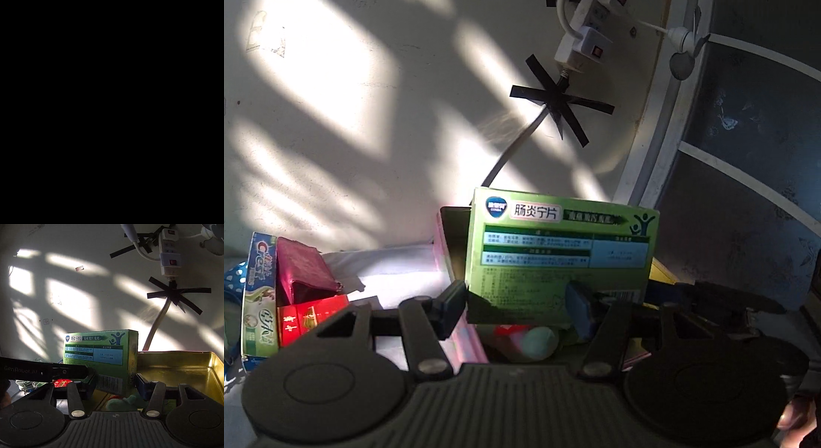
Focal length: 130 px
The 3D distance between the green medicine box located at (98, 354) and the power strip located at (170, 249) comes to 0.37 m.
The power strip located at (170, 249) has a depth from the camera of 0.29 m.
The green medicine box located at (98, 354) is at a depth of 0.14 m.
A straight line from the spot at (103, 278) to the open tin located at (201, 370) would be 0.45 m long.
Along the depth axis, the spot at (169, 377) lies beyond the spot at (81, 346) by 0.19 m.
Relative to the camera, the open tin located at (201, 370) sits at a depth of 0.34 m.
